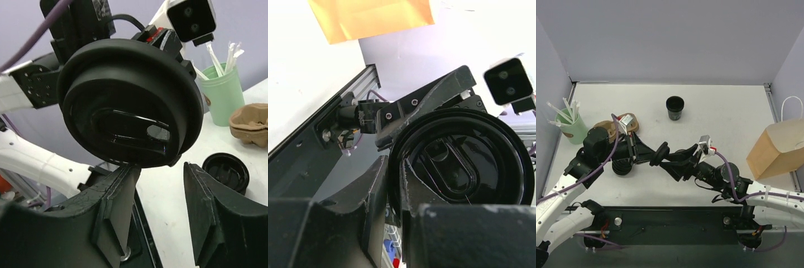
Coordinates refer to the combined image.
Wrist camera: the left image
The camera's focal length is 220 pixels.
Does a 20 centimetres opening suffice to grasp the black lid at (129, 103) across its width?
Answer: yes
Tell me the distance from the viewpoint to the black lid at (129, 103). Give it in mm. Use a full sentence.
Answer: In camera coordinates, the black lid at (129, 103) has a depth of 112 millimetres.
